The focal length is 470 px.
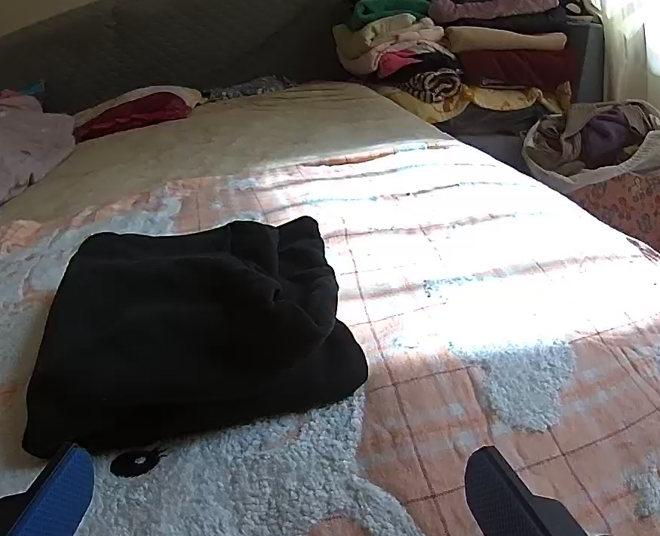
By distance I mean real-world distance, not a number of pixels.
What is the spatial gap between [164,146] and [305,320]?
972 mm

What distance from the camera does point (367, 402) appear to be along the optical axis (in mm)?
252

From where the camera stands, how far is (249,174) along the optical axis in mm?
724

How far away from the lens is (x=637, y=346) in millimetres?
278

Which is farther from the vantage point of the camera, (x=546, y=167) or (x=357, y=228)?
(x=546, y=167)

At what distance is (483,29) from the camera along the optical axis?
1.510 metres

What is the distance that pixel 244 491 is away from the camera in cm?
20.5

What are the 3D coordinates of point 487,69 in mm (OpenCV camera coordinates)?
(593, -742, 1544)

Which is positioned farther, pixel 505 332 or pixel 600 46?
pixel 600 46

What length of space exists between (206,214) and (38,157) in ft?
3.149

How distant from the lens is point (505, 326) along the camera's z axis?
0.308 metres

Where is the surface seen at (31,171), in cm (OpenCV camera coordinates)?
(-73.5, -26.5, 97.2)

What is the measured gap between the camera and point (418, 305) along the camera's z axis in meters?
0.345

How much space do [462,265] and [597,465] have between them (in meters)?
0.221

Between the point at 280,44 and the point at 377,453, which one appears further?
the point at 280,44

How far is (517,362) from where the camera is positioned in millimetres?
273

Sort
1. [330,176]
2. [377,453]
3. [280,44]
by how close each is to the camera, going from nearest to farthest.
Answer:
[377,453] < [330,176] < [280,44]

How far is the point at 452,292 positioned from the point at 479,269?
4.8 cm

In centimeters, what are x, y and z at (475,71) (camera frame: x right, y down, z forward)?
(54.8, -73.2, 155.7)

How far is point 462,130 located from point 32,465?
1.646 m

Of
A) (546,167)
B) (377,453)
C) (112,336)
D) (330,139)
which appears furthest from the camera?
(546,167)

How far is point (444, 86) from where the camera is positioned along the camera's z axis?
1.524 meters

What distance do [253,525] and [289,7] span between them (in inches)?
83.57
